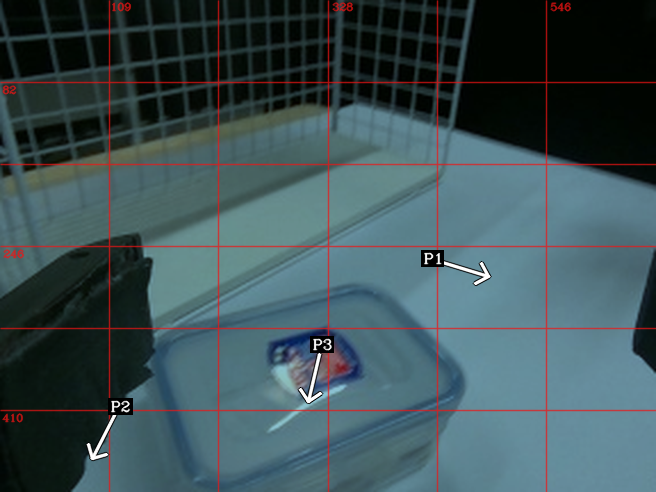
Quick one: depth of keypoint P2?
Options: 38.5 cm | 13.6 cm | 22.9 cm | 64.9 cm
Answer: 22.9 cm
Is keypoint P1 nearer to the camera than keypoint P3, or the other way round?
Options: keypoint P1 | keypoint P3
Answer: keypoint P3
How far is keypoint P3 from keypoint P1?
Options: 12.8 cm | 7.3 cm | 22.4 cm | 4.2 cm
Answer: 22.4 cm
